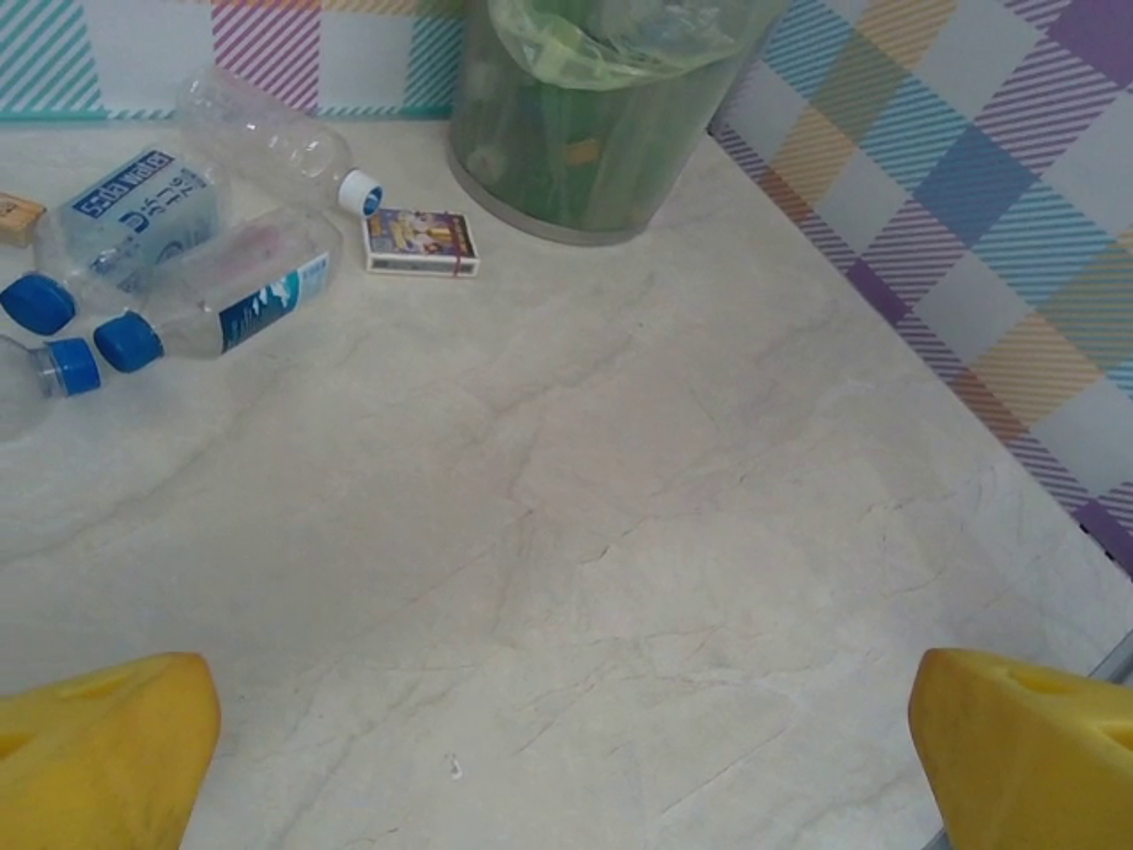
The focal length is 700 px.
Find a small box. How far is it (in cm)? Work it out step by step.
Pixel: (408, 239)
Edges: (363, 240), (472, 245)
Size in pixels = sqrt((472 - 363)^2 + (245 - 240)^2) = 109 px
Physical size ≈ 8.6 cm
Depth = focal length * physical size / size in pixels = 700 * 8.6 / 109 = 55.2 cm
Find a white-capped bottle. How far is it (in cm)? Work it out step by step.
Pixel: (250, 131)
Edges: (180, 93), (379, 204)
Size in pixels = sqrt((379 - 180)^2 + (204 - 93)^2) = 228 px
Physical size ≈ 16.9 cm
Depth = focal length * physical size / size in pixels = 700 * 16.9 / 228 = 51.9 cm
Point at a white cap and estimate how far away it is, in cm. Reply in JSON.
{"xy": [360, 193], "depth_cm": 51.9}
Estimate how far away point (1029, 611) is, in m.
0.54
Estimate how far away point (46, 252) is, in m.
0.40
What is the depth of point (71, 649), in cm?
32.5
